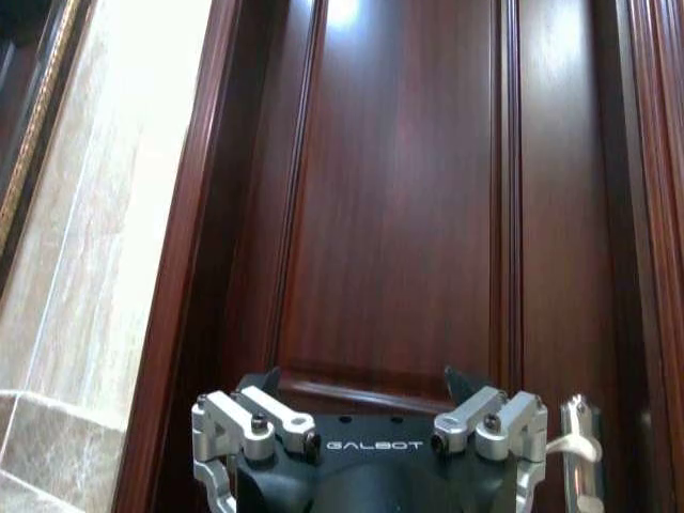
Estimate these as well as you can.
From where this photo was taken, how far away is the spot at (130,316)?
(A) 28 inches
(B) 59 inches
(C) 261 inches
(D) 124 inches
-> A
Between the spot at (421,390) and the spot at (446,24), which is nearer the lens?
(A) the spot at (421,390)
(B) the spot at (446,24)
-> A
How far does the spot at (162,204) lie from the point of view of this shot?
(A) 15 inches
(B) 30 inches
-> B
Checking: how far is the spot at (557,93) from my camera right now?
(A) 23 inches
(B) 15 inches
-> A
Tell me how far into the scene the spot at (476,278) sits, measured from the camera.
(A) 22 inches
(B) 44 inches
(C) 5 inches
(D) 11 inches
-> A
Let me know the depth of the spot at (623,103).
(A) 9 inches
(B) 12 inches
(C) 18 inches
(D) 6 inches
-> C
